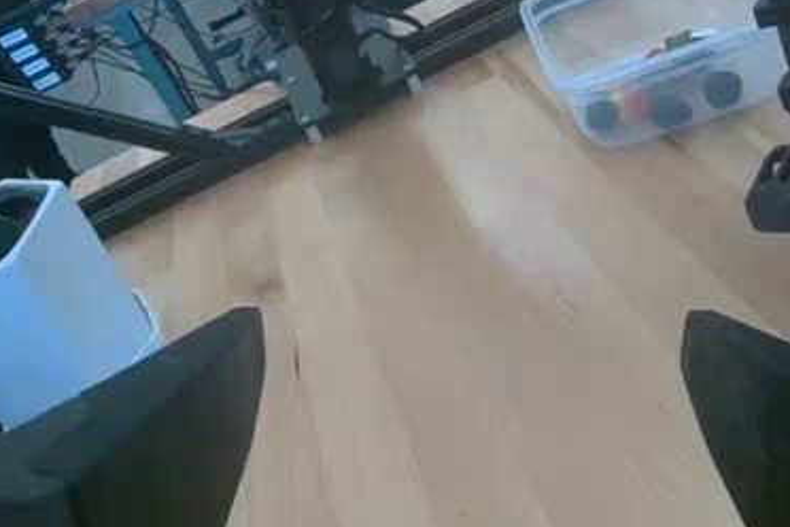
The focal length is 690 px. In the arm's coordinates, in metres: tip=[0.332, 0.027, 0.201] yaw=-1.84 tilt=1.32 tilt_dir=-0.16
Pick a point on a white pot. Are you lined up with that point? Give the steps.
White pot: pixel (45, 328)
Spot straight below the gripper: below the image
Offset right in the image ≈ -0.293 m
Offset up in the image ≈ 0.214 m
Image right, in the arm's axes = (cos(yaw), sin(yaw)) = (cos(-1.84), sin(-1.84)) = (-0.266, -0.964)
Image up, in the arm's axes = (-sin(yaw), cos(yaw)) = (0.964, -0.266)
Move = offset right × image right + offset up × image up = -0.293 × (-0.266, -0.964) + 0.214 × (0.964, -0.266) = (0.284, 0.226) m
New position = tip + move = (0.332, 0.027) + (0.284, 0.226) = (0.616, 0.253) m
Distance to move = √(0.284² + 0.226²) = 0.363 m
Lined up (within 0.02 m)? 0.363 ≥ 0.02, so no
